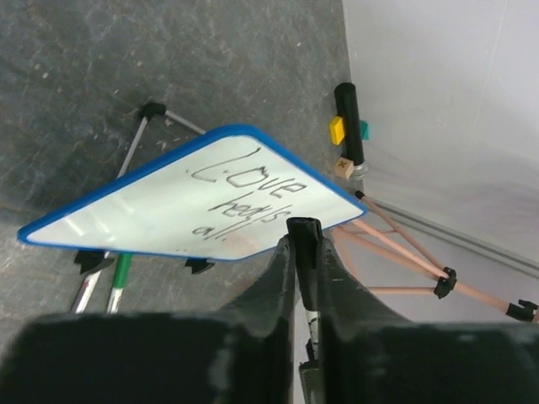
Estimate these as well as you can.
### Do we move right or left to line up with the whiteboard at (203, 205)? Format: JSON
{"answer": "left"}

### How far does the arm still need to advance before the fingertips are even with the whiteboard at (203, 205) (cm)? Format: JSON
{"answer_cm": 11.0}

